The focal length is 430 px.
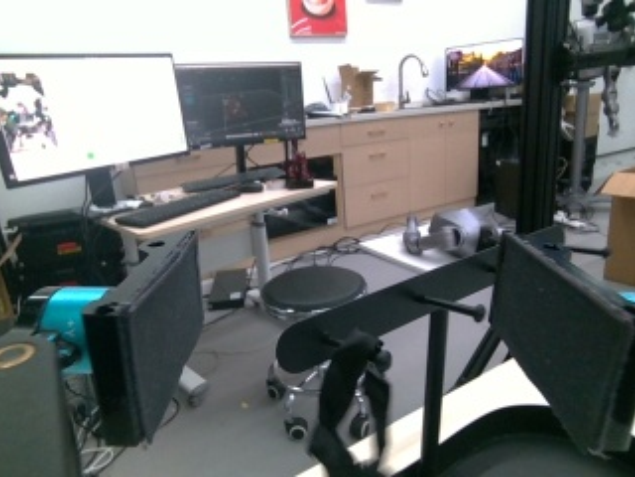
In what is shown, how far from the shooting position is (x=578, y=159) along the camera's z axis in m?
3.128

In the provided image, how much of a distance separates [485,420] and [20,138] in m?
1.357

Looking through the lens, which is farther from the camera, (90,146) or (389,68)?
(389,68)

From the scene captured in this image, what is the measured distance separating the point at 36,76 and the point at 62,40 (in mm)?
1396

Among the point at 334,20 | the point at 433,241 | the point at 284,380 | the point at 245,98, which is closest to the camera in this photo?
the point at 284,380

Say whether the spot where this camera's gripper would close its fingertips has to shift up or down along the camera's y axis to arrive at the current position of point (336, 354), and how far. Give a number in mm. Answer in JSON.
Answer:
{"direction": "down", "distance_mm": 44}

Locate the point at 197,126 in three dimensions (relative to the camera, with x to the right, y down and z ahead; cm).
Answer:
(-46.3, -43.3, 164.0)

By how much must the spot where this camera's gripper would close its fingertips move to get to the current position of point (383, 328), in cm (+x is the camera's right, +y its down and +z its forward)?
(2.8, 4.2, 11.7)

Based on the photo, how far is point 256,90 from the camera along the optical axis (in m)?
1.706

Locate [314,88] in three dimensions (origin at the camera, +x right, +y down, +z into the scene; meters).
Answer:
(-0.023, -1.078, 3.083)

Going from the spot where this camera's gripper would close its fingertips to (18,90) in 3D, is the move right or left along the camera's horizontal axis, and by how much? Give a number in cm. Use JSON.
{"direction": "left", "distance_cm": 84.7}

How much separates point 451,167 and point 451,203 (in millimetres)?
278

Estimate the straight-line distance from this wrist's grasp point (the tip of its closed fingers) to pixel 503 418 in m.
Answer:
0.330

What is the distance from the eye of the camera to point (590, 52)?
1.107m

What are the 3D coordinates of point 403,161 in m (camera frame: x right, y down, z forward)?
(0.596, -0.530, 2.999)

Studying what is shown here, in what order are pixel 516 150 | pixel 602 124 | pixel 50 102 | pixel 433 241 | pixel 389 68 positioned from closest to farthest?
1. pixel 50 102
2. pixel 433 241
3. pixel 389 68
4. pixel 516 150
5. pixel 602 124

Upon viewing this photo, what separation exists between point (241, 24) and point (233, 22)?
2.09 inches

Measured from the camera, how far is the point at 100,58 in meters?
1.314

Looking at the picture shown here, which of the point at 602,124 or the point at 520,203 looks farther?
the point at 602,124

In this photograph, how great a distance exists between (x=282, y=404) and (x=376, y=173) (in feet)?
5.969

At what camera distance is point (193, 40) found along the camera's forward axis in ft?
8.612

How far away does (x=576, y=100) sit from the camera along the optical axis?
3.139m

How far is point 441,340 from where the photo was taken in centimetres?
28.0

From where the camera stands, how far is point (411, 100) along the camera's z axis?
3493 mm

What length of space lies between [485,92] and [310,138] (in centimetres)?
183.1

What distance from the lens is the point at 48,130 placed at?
1.236 m
